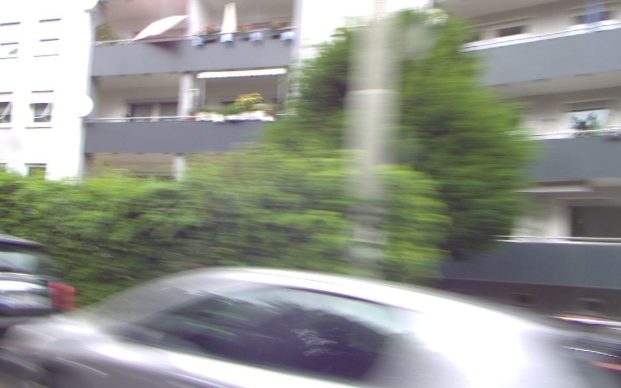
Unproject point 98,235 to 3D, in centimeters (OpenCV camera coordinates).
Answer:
(-382, 72, 930)

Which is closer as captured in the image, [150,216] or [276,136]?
[150,216]

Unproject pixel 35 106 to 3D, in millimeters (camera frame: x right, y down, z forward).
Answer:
(-10798, -3282, 20641)

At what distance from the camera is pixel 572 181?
1527 cm

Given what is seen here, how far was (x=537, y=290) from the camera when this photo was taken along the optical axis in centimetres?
1605

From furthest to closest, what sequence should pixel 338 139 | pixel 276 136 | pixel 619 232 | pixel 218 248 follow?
pixel 619 232 → pixel 276 136 → pixel 338 139 → pixel 218 248

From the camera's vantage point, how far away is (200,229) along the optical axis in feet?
27.6

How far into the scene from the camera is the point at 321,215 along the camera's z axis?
6.94 meters

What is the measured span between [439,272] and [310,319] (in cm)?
1391

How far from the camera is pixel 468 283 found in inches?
669

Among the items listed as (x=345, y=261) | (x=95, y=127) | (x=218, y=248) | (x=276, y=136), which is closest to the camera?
(x=345, y=261)

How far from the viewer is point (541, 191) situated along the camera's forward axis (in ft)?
50.8

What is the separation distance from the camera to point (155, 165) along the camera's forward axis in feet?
66.2

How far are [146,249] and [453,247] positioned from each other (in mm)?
5596

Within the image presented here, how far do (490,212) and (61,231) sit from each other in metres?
7.70

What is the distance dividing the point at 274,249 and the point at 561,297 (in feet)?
37.4

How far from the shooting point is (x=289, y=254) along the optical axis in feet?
24.4

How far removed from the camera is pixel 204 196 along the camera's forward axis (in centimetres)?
855

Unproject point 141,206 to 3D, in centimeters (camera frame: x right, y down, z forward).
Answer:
(-292, 20, 903)

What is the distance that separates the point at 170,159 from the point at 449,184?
12308mm

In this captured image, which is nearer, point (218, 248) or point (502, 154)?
point (218, 248)

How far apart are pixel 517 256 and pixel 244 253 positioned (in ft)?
32.7

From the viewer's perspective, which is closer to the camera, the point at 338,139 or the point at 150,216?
the point at 150,216
